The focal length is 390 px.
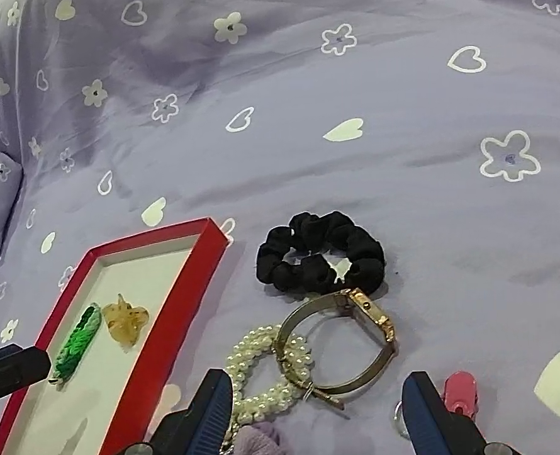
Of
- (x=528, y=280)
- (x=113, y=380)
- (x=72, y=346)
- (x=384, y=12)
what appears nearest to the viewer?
(x=528, y=280)

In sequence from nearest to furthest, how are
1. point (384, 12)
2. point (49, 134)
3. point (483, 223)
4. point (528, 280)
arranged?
point (528, 280), point (483, 223), point (384, 12), point (49, 134)

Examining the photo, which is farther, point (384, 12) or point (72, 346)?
point (384, 12)

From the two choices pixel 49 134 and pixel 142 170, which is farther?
pixel 49 134

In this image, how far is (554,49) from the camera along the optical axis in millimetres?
269

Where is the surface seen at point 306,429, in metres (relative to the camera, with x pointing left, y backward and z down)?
(-0.012, -0.176, 0.101)

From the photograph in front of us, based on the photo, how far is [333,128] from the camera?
1.109 ft

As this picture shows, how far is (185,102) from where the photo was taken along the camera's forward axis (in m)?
0.49

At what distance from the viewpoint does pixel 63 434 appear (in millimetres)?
265

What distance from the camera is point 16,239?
63.1 centimetres

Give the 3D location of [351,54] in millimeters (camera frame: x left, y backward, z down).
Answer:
(-73, -388, -190)

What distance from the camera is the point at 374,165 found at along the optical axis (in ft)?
0.93

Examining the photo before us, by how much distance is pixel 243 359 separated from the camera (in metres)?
0.22

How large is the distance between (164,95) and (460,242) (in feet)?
1.44

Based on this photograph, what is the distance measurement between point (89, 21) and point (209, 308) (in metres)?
0.47

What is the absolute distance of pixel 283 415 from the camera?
7.38 inches

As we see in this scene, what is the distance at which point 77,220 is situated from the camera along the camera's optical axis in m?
0.52

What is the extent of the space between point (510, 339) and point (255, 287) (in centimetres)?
17.1

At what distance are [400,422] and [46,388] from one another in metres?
0.35

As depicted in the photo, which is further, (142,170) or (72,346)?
(142,170)

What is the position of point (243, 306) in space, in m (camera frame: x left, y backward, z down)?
(0.025, -0.261, 0.054)

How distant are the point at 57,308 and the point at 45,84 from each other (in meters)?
0.41

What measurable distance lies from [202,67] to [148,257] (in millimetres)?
258
